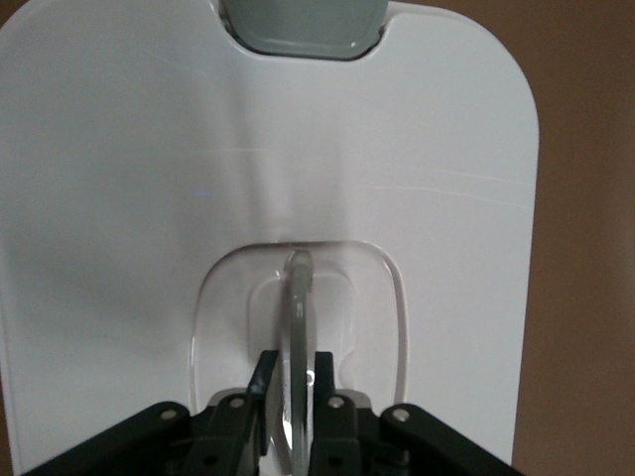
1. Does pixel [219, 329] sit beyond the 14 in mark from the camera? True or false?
false
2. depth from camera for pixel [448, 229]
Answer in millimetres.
179 mm
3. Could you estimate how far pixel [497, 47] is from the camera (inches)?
6.6 in
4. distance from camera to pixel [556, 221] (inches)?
14.5 in
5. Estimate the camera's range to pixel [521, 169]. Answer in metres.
0.181 m
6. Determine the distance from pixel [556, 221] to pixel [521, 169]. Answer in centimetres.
23.1 cm
